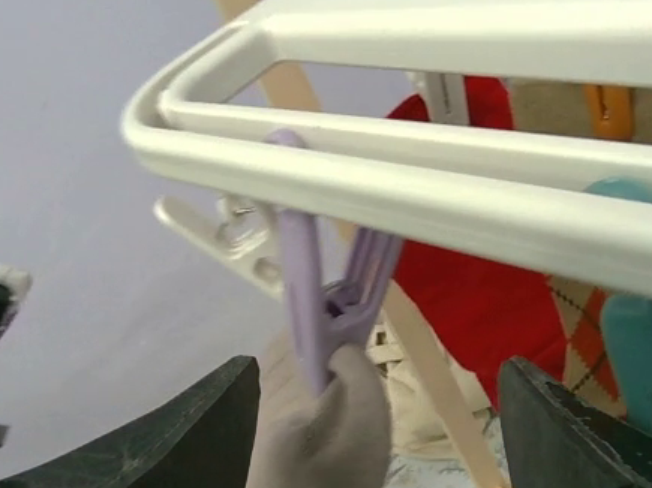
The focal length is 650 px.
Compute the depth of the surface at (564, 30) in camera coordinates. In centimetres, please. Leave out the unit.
12.5
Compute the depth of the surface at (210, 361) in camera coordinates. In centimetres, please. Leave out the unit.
71.7
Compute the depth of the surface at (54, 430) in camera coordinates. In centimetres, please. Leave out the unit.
66.8
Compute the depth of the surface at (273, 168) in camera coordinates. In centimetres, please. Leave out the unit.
13.8
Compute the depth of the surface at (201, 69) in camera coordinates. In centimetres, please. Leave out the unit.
18.4
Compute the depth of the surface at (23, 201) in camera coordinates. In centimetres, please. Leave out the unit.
60.0
